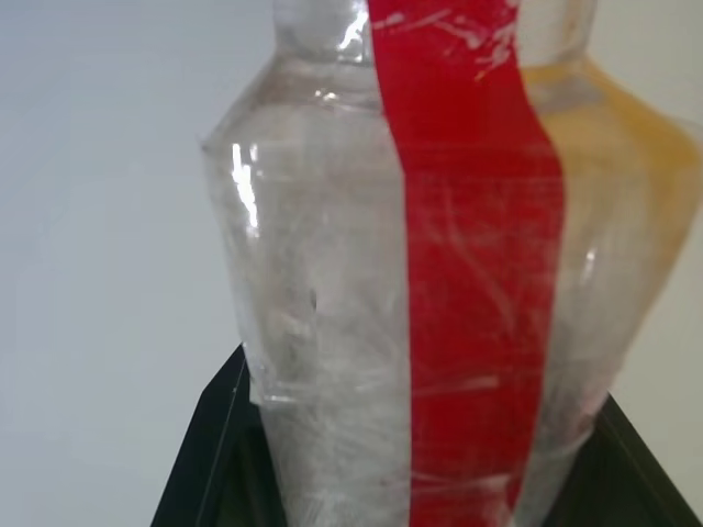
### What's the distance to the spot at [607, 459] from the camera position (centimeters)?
Approximately 6.8 cm.

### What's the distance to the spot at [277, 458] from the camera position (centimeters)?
Approximately 6.9 cm.

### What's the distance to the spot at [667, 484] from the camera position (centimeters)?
Approximately 6.4 cm.

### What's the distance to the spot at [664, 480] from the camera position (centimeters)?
Approximately 6.4 cm.

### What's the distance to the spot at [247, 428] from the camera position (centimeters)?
Approximately 6.6 cm.

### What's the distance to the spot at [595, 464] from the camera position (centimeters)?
Approximately 6.9 cm.

